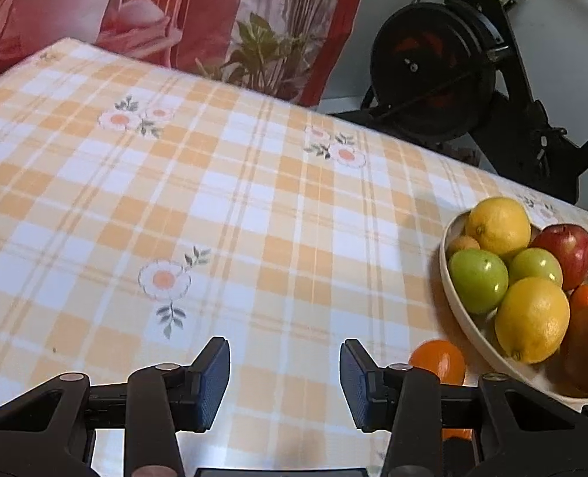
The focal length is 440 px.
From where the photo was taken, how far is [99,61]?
42.1 cm

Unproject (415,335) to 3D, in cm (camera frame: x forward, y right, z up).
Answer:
(27.8, 8.1, -6.4)

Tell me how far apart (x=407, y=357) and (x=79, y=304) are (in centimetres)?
20.0

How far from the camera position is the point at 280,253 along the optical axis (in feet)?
0.966

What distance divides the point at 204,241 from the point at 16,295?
0.126 meters

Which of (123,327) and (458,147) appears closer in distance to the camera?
(123,327)

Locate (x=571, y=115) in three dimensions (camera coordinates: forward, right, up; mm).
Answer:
(1212, 936, 415)

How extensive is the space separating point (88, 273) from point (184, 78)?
281mm

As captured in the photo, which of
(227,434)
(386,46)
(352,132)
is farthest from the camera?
(386,46)

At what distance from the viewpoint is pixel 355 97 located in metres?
1.668

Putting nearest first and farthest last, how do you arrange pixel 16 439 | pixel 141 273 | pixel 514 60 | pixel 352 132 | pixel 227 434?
pixel 16 439 < pixel 227 434 < pixel 141 273 < pixel 352 132 < pixel 514 60

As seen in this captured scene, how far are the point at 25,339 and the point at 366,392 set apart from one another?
7.21 inches

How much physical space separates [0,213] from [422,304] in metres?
0.298

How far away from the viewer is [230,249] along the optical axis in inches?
11.17

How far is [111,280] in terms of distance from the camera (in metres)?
0.239

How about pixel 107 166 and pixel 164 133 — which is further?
pixel 164 133

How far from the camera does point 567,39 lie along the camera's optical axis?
1139 millimetres

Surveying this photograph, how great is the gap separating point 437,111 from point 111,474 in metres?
1.388

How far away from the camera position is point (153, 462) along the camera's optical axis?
2.49 inches

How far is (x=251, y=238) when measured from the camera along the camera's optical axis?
0.976 ft

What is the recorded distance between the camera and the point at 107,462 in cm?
16.8

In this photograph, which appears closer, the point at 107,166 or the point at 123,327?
the point at 123,327

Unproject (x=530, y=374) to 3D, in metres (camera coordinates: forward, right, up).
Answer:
(0.275, 0.174, -0.099)
